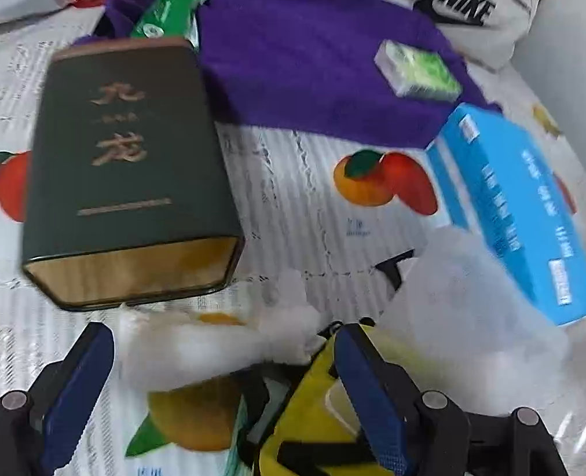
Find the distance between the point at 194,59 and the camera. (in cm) around 15.2 centimetres
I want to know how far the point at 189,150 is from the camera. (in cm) around 12.2 centimetres
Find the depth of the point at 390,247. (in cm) around 20.9 centimetres
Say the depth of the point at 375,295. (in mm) around 191 millimetres
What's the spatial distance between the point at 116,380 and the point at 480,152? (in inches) around 9.4 inches
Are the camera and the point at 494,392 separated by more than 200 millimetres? no
